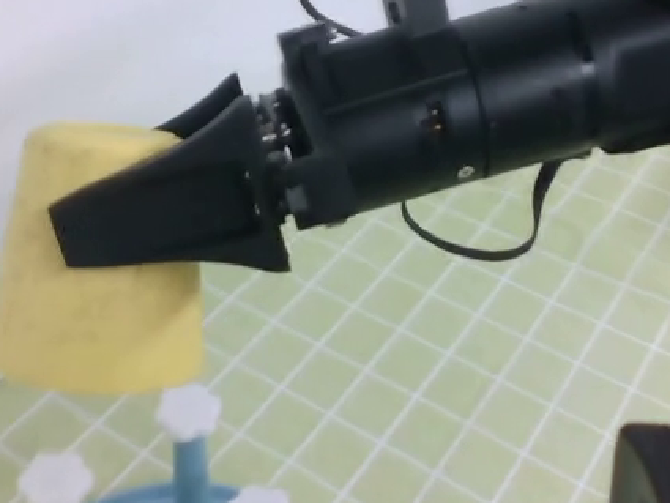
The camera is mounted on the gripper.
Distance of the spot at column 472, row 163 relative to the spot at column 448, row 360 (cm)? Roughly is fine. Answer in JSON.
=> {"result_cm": 37}
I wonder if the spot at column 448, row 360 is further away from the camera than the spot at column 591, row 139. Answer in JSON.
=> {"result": true}
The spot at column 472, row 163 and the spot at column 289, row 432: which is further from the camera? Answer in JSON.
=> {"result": "spot at column 289, row 432"}
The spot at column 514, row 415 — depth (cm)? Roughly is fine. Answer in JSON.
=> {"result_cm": 65}
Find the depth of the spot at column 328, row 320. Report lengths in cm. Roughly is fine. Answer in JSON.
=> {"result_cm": 70}
